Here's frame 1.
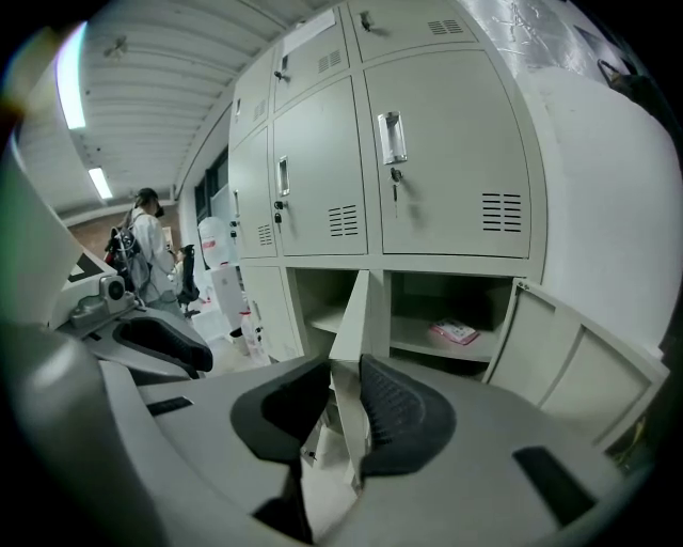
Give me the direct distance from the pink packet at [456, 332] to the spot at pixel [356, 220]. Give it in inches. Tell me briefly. About 16.5 in, straight-line.
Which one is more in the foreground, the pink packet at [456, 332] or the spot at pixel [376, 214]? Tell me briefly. The spot at pixel [376, 214] is in front.
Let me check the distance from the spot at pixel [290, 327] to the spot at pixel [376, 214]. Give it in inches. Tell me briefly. Estimated: 19.0 in.
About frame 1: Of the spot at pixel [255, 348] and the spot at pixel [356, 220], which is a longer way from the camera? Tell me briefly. Farther: the spot at pixel [255, 348]
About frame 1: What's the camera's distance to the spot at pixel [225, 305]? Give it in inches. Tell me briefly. I'd say 59.2 in.
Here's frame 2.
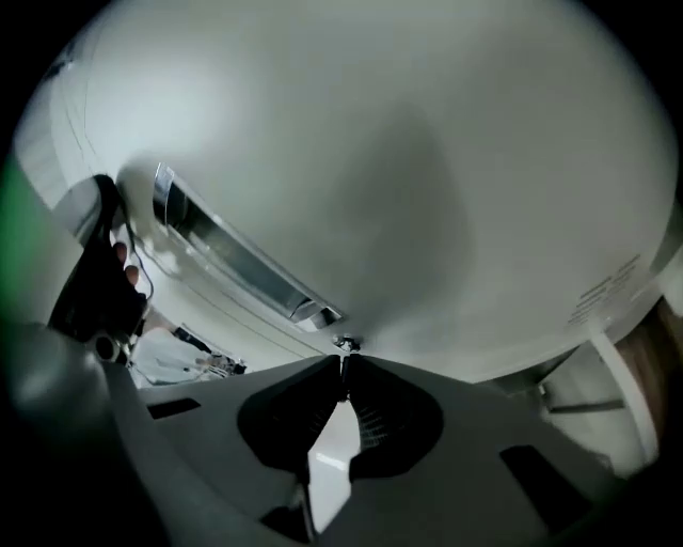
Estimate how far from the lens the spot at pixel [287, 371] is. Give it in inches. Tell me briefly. Depth: 3.0 in.
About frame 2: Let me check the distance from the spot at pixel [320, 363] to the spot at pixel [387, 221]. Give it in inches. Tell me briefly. It's about 3.5 in.
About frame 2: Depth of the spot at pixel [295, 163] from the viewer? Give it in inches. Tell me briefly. The camera is 1.7 in from the spot at pixel [295, 163].
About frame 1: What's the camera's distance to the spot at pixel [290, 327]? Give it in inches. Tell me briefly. 22.2 in from the camera.
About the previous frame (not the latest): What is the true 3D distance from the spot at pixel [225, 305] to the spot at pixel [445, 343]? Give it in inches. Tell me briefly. Straight line: 75.7 in.
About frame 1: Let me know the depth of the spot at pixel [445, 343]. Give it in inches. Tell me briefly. The spot at pixel [445, 343] sits about 15.4 in away.
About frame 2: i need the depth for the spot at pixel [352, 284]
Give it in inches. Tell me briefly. Looks like 2.9 in.
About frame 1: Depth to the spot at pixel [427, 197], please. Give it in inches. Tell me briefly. Looks like 10.0 in.
